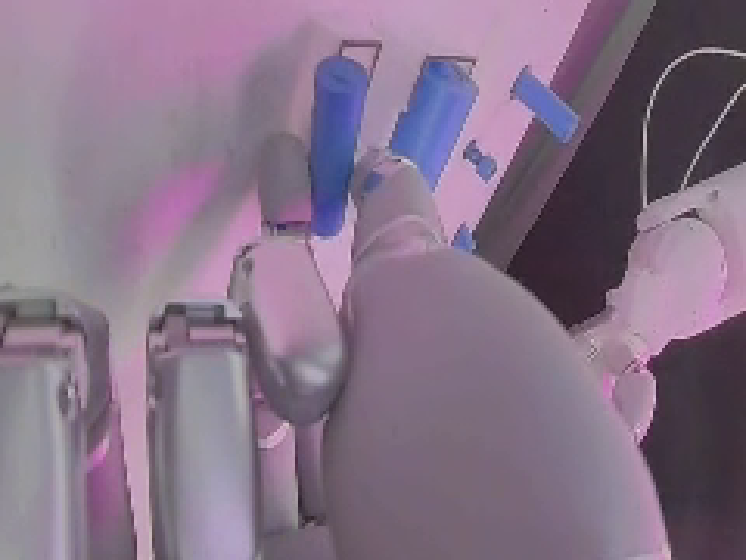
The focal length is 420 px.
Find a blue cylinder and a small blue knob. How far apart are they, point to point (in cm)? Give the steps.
Blue cylinder: at (442, 94), depth ≈ 14.0 cm
Small blue knob: at (557, 116), depth ≈ 22.6 cm
Gap across the image ≈ 9.0 cm
Depth gap = 22.6 - 14.0 = 8.6 cm
Straight-line distance = √(gap across the image² + depth gap²) = √(9.0² + 8.6²) = 12.4 cm
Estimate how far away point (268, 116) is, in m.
0.123
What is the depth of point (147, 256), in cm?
11.7
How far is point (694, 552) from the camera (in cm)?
79.6
